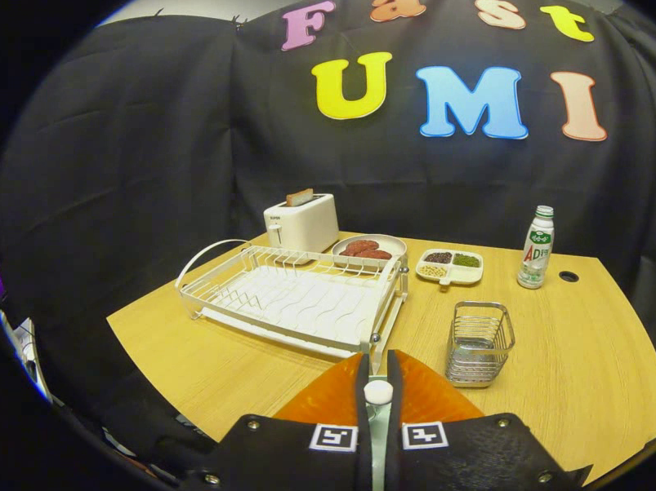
- How far from point 548,271 is the desk at 586,369?
A. 684 mm
B. 323 mm
- B
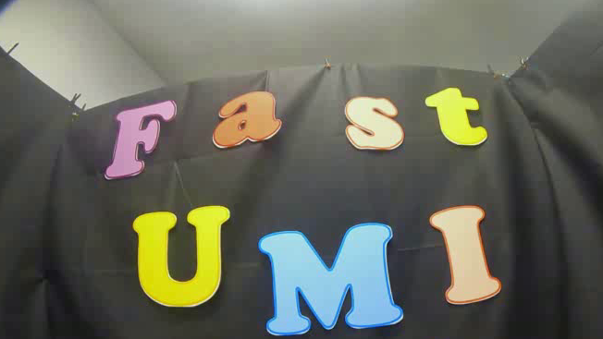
- How far from point 193,251 is point 550,93?
A. 634 mm
B. 2401 mm
C. 1233 mm
D. 326 mm
- C
